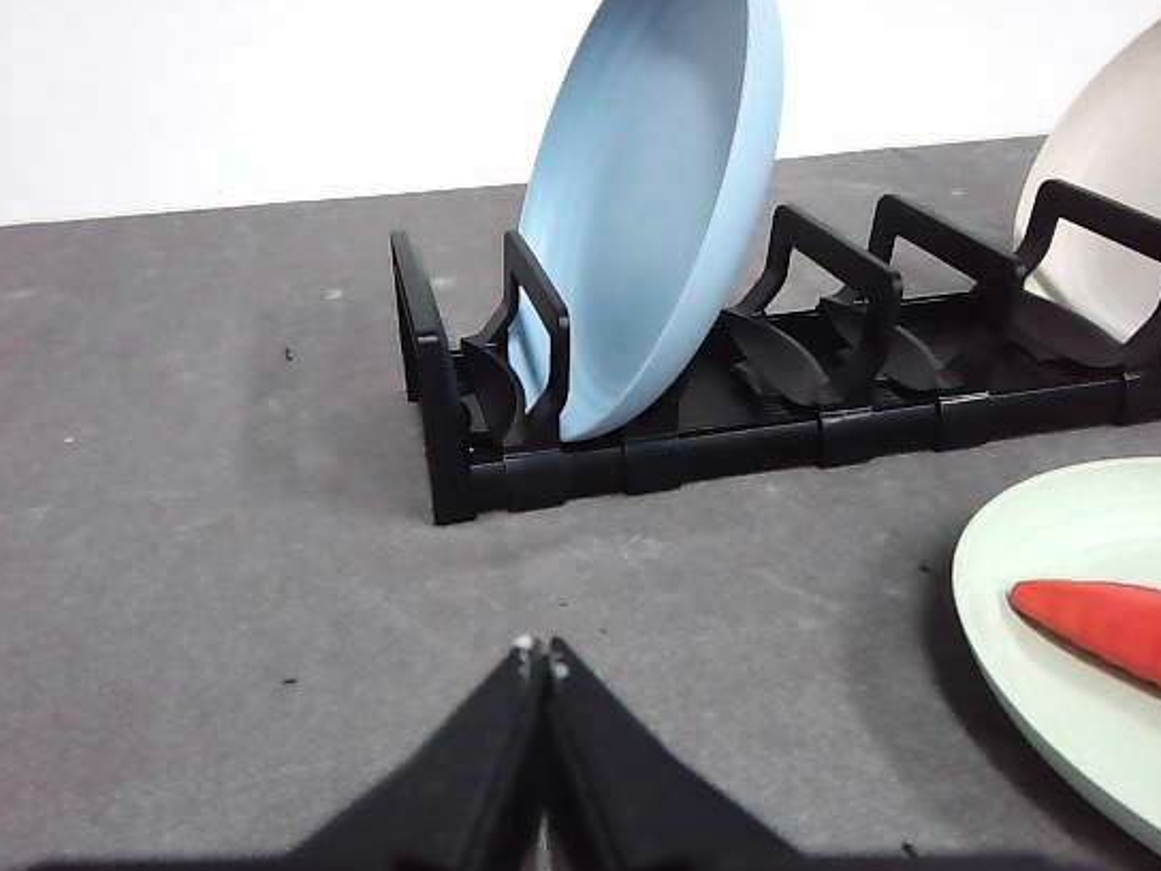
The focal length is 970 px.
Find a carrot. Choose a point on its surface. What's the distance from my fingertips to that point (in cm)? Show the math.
Where the fingertips would meet: at (540, 671), depth ~ 13.3 cm
Carrot: at (1149, 632), depth ~ 27.7 cm
Ahead = object depth - fingertip depth = 27.7 - 13.3 = 14.4 cm
Right of the fingertips ~ 17.3 cm
Down from the fingertips ~ 1.8 cm
Total distance = sqrt(ahead**2 + right**2 + down**2) = sqrt(14.4**2 + 17.3**2 + 1.8**2) = 22.6 cm
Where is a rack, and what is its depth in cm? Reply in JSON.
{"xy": [878, 372], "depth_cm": 39.2}
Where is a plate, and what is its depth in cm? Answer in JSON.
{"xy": [641, 212], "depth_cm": 39.9}
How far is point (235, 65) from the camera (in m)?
0.670
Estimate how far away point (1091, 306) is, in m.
0.461
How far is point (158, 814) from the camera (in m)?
0.258
